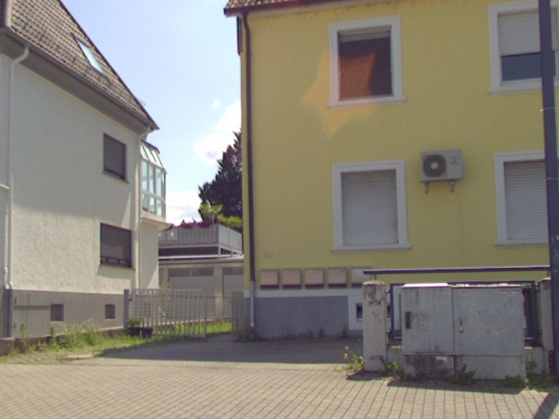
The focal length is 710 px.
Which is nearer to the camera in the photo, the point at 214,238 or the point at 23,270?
the point at 23,270

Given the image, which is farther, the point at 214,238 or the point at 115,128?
the point at 214,238

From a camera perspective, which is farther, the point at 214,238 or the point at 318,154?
the point at 214,238

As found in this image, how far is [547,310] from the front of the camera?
9003 millimetres

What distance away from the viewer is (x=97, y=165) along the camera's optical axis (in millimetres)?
22286

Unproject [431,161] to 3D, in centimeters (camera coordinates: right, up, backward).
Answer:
(297, 92, -1456)

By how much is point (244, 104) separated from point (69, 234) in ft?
24.6

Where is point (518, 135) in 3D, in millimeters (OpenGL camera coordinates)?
(4698, 1407, -14851)

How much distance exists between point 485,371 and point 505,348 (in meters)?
0.35

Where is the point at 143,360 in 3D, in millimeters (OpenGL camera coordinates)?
(-2134, -2302, -10820)

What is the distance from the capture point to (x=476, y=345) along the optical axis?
28.9 feet

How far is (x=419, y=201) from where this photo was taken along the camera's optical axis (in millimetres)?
15004

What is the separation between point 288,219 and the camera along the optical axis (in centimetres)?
1536

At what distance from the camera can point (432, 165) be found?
1454cm

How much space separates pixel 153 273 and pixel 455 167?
15.3 meters

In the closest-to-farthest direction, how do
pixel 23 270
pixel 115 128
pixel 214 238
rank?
pixel 23 270 → pixel 115 128 → pixel 214 238

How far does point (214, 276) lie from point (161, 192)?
12.1 meters

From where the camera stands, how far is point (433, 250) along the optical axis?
14.8m

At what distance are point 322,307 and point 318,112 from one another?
4.07m

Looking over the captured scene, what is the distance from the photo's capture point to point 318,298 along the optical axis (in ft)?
49.3

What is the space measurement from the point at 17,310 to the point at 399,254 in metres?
9.44

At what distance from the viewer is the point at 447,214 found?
48.9ft

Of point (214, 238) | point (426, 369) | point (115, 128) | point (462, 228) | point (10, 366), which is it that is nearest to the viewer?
point (426, 369)
